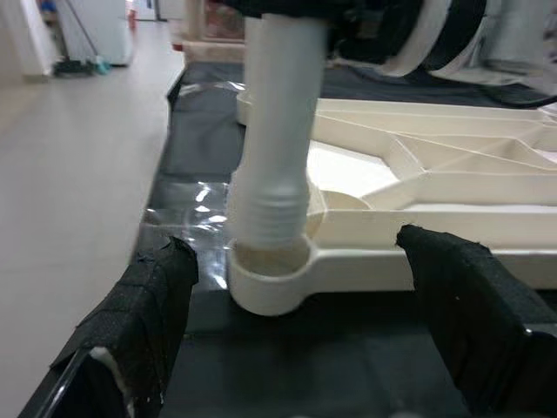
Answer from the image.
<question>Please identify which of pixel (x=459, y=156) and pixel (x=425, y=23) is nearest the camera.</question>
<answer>pixel (x=425, y=23)</answer>
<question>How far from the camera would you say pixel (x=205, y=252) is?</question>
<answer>26 cm</answer>
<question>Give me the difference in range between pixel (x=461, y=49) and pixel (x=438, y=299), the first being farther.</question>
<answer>10 cm</answer>
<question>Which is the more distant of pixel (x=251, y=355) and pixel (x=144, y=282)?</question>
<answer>pixel (x=251, y=355)</answer>
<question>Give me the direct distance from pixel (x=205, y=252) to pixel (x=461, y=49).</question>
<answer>21 cm</answer>
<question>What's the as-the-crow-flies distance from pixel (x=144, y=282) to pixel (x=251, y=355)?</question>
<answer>14 cm</answer>
